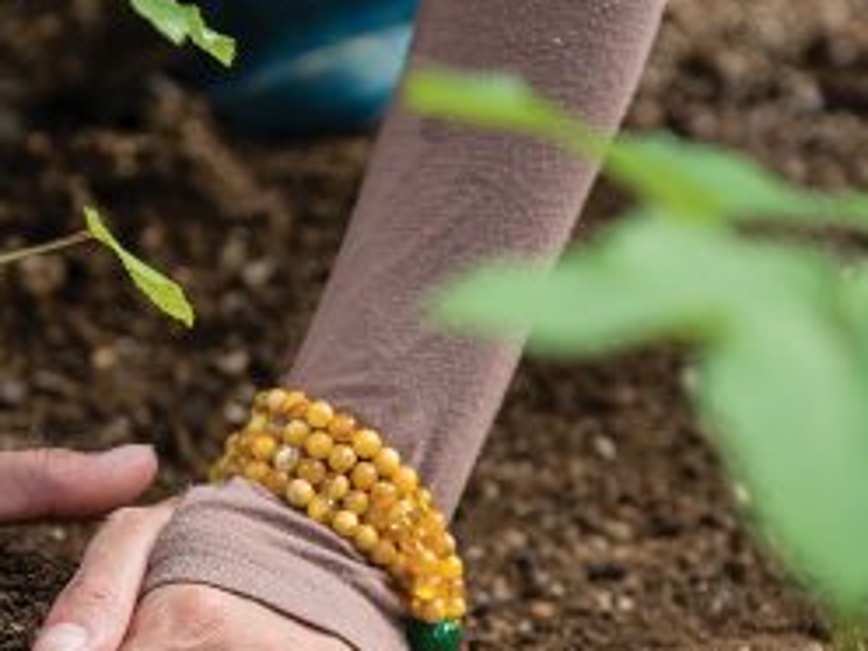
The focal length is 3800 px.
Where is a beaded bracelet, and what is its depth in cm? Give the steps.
Pixel: (358, 509)
Edges: (260, 393), (460, 645)
Size in the image = √((460 − 260)² + (645 − 393)²) = 322 px
Real size ≈ 9.8 cm
Distance = focal length × real size ÷ size in the image = 3800 × 9.8 ÷ 322 = 115.7 cm
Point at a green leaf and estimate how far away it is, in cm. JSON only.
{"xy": [673, 166], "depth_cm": 83.6}
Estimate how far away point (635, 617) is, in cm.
132.1
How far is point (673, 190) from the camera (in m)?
0.82
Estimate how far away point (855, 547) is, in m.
0.77
